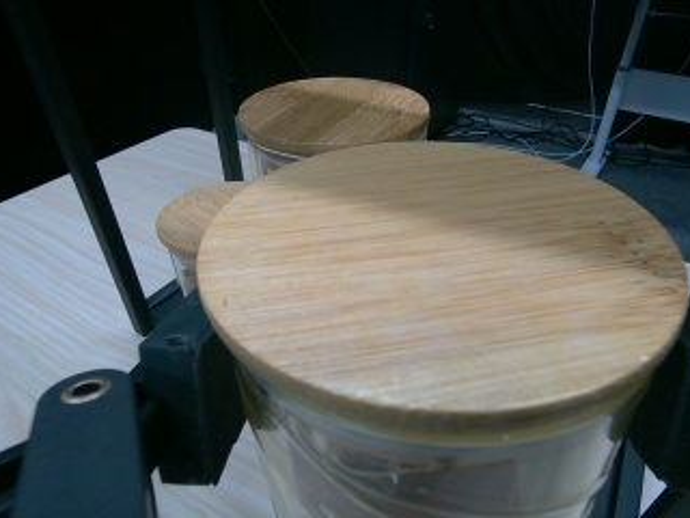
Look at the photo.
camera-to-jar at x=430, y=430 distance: 5.0 cm
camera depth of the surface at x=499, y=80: 202.8 cm
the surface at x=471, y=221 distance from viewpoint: 7.7 cm
